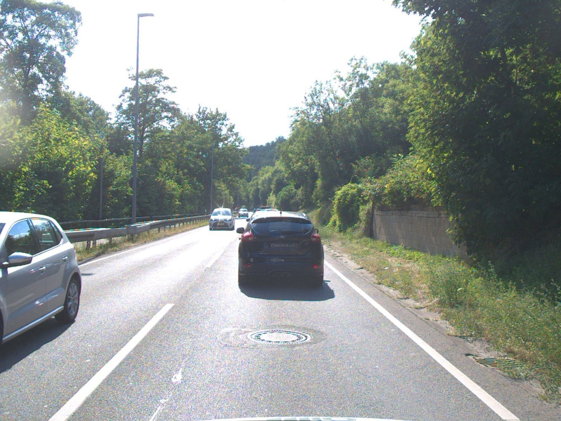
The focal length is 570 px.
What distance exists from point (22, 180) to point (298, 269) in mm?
13480

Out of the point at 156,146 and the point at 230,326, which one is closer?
the point at 230,326

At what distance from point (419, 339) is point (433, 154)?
7.29 meters

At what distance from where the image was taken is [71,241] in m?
8.62

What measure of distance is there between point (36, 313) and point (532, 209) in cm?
883

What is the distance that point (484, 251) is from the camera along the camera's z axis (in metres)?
12.4

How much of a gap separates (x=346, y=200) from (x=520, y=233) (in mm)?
20211

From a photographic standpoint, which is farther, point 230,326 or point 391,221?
point 391,221

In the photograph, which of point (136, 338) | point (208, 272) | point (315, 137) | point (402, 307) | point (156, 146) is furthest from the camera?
point (156, 146)

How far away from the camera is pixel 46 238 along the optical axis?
9.76 metres

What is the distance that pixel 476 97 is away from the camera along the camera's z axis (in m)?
11.4

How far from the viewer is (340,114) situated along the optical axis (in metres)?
50.6

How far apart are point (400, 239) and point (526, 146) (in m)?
10.2

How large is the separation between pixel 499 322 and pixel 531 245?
15.1 feet

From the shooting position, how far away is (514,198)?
36.6ft

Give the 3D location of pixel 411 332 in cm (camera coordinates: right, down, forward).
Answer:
(166, 148, 720)

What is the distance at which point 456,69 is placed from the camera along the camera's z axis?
1218 centimetres

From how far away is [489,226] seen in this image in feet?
39.2

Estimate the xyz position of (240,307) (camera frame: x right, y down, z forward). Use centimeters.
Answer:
(-64, 146, 897)

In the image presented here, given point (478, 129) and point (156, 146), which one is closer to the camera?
point (478, 129)

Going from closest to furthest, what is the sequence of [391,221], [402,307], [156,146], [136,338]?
1. [136,338]
2. [402,307]
3. [391,221]
4. [156,146]

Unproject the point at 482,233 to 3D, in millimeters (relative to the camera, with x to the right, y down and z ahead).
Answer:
(4596, 489, 12873)

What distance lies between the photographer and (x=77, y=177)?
25907 mm
